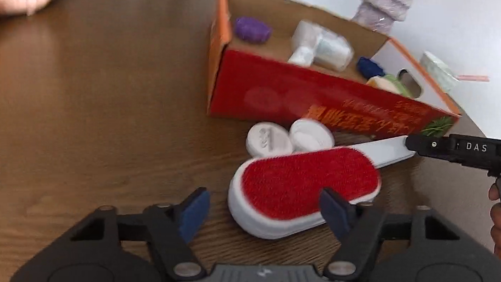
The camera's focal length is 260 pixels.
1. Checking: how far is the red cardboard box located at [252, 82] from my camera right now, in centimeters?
21.2 cm.
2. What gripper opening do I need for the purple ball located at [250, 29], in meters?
0.054 m.
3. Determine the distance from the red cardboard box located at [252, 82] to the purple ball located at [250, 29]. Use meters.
0.178 m.
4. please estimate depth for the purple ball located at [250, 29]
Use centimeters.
35.7 cm.
